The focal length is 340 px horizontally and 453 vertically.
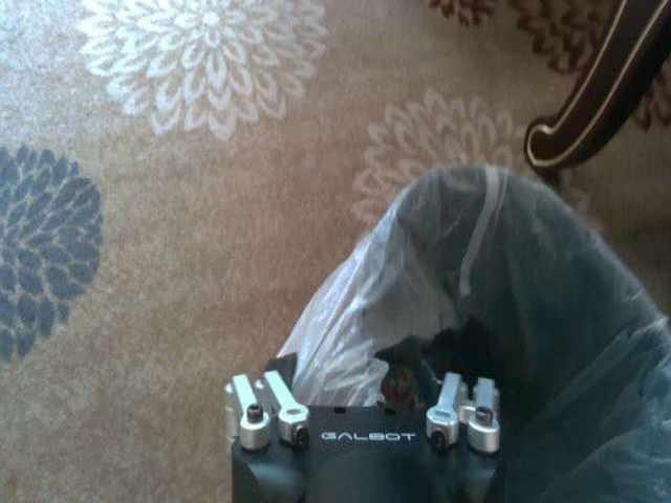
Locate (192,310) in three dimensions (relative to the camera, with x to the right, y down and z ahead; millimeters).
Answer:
(-207, 61, 476)

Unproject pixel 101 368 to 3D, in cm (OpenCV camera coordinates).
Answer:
(-30.9, 11.2, 43.5)

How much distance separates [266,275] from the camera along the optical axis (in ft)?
1.67

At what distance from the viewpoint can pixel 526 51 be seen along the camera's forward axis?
0.77 m

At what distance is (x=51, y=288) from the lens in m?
0.46

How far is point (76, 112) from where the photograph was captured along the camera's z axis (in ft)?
1.86

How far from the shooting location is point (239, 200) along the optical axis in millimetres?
545

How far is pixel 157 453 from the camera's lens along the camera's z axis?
417 millimetres

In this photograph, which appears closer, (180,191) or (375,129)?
(180,191)

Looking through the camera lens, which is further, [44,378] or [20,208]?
[20,208]

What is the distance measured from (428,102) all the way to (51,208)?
65.1 cm

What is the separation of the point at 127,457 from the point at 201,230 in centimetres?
24.5

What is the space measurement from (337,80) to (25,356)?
0.58 meters

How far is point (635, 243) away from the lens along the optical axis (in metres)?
0.60

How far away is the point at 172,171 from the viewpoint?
1.799ft

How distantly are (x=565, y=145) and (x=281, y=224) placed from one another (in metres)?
0.50
